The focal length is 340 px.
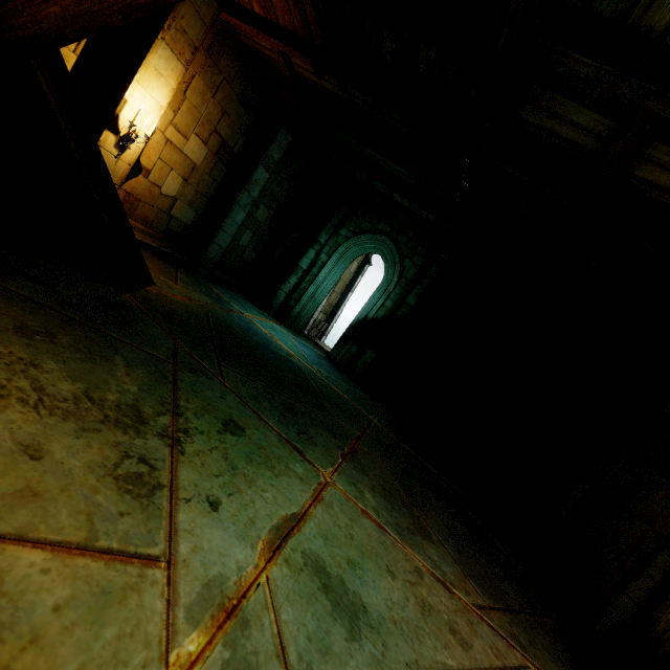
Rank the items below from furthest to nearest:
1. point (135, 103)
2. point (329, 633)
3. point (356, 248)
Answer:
1. point (356, 248)
2. point (135, 103)
3. point (329, 633)

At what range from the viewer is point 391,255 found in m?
10.9

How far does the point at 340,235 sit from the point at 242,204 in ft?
11.0

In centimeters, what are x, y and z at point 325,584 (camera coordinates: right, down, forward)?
(-7, 181, 243)

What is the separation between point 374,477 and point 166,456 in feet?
10.3

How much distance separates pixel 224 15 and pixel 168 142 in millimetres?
2597

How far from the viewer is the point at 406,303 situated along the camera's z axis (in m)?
10.5

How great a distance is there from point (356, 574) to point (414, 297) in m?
8.66

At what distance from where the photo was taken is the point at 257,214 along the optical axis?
11133 millimetres

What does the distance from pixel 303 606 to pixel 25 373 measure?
8.05ft

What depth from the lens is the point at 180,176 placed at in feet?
26.1

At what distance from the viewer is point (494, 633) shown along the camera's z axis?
330 cm

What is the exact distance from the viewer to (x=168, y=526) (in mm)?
2023

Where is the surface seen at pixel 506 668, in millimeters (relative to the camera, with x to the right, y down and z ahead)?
(1503, 2928, 2941)

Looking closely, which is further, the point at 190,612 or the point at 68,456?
the point at 68,456

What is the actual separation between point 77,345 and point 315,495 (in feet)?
8.62

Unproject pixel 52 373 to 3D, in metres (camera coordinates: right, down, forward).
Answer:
(-2.11, 0.29, 2.51)

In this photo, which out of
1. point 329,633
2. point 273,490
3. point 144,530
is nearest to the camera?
point 144,530

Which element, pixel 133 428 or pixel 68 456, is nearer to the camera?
pixel 68 456

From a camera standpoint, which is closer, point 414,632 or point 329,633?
point 329,633

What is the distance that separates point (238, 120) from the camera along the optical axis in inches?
335

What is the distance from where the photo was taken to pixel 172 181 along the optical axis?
25.8ft

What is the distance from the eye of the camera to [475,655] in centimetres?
282
